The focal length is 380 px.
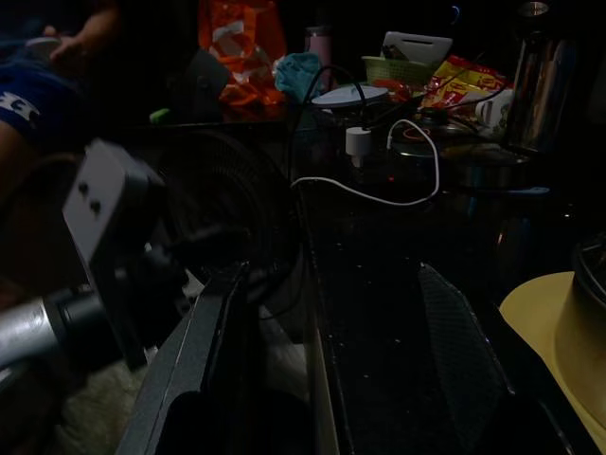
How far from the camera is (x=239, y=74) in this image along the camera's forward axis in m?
1.111

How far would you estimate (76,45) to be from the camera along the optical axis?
95.8 centimetres

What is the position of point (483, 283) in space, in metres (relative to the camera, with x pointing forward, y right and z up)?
(0.330, 0.158, -0.058)

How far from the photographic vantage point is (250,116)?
104.5cm

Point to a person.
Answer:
(57, 56)

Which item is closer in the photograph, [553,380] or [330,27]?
[553,380]

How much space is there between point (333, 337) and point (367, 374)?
0.132 feet

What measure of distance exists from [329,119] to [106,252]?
0.825 m

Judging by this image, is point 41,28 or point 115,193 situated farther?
point 41,28

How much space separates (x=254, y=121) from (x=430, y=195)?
614 millimetres

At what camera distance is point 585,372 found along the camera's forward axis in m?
0.209

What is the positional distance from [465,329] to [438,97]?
903mm

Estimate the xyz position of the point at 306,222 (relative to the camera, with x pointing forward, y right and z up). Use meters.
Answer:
(0.454, 0.007, -0.006)

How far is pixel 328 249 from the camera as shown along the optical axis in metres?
0.394

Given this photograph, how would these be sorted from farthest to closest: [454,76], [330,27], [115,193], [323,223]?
[330,27] > [454,76] > [323,223] > [115,193]

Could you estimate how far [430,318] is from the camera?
0.321ft

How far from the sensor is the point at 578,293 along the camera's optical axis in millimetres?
221

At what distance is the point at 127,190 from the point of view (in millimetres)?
164
